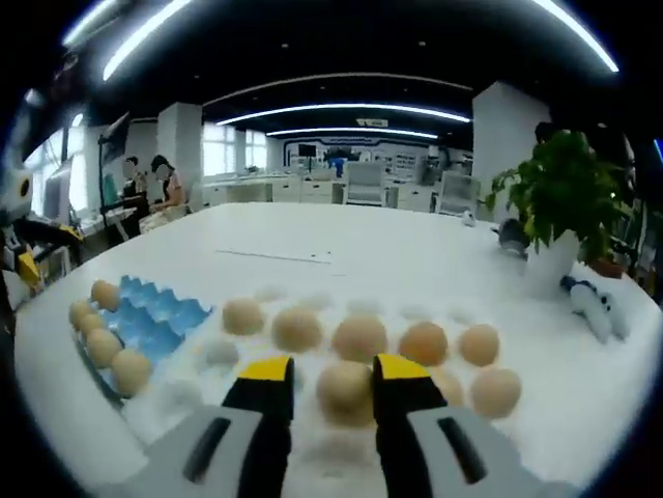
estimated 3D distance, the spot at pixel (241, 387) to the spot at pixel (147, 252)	21.9 inches
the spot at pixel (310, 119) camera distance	205.8 inches
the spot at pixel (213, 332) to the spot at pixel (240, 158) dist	254.7 inches
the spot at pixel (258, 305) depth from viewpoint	7.2 inches
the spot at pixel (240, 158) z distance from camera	211.1 inches
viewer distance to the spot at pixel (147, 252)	16.0 inches
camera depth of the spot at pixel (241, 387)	2.8 inches
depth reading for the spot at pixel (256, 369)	3.4 inches
